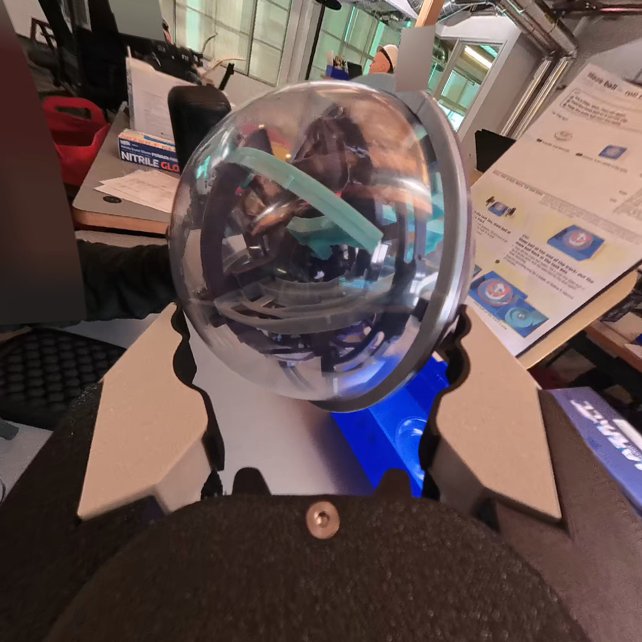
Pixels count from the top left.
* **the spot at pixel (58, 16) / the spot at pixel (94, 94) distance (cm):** 44.4
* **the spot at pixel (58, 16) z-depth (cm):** 204.4
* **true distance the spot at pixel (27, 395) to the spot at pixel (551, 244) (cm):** 73.8
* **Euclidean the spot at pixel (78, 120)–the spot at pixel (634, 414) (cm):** 263.8
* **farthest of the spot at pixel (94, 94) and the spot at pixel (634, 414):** spot at pixel (94, 94)
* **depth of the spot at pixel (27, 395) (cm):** 33.4
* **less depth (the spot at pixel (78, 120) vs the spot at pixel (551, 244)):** spot at pixel (551, 244)
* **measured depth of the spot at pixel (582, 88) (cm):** 46.6
